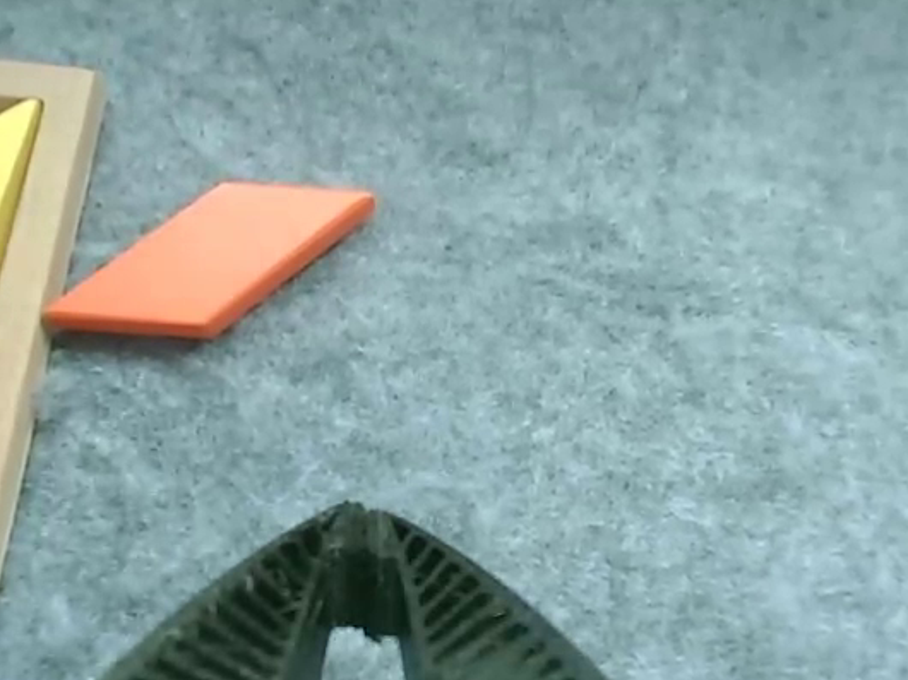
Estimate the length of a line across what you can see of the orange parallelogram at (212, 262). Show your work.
Real size ≈ 2.7 cm
Edges: (178, 213), (247, 313)
Apparent size = √((247 - 178)² + (313 - 213)²) = 121 px
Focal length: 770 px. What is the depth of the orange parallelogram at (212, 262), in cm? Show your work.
Distance = focal length · real size / apparent size = 770 · 2.7 / 121 = 17.2 cm
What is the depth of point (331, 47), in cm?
19.6
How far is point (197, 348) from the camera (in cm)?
17.1
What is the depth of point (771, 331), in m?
0.179
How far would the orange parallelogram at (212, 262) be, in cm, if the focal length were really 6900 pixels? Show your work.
Distance = focal length · real size / apparent size = 6900 · 2.7 / 121 = 154.0 cm
